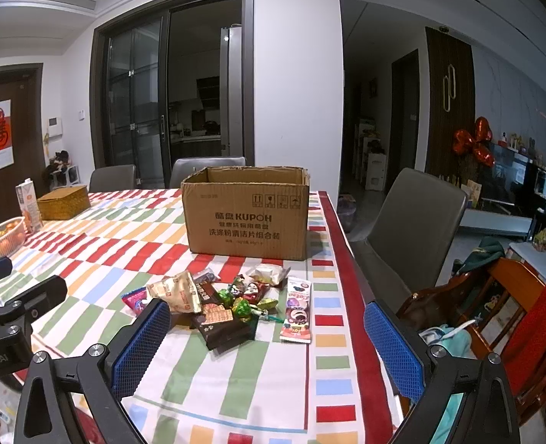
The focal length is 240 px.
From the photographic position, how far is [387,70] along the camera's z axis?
282.4 cm

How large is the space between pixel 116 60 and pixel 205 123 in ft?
7.547

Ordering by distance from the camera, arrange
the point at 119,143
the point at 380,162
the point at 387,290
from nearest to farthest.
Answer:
the point at 387,290
the point at 119,143
the point at 380,162

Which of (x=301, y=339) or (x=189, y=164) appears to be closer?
(x=301, y=339)

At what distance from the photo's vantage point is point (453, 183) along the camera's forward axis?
2.041 meters

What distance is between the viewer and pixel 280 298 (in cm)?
35.2

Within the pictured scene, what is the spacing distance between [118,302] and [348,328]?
36.2 cm

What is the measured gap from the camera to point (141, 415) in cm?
15.4

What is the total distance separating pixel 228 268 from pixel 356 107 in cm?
448.7

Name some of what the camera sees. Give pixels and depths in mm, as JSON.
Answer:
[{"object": "long white-pink packet", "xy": [296, 310], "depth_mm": 311}, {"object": "dark box", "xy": [225, 328], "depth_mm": 264}]

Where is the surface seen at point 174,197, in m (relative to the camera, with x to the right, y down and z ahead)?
(-0.361, -0.092, 0.819)

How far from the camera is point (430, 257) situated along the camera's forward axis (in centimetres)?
60.2

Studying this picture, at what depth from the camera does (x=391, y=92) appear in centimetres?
283.8

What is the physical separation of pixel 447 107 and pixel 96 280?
9.511 feet

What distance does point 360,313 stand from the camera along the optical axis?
315 mm

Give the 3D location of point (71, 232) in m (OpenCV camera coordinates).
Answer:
(-0.635, 0.028, 0.547)

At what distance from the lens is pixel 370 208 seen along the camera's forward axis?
110.79 inches

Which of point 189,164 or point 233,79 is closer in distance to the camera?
point 189,164
